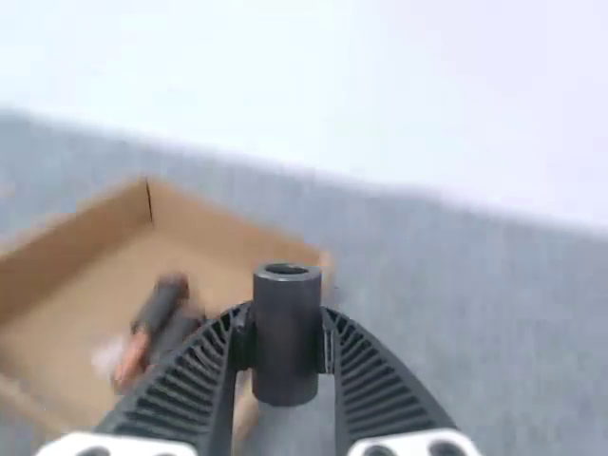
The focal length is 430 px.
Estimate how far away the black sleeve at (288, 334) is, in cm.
12.4
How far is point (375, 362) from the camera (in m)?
0.098
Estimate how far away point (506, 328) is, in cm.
30.6
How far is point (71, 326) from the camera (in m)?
0.250
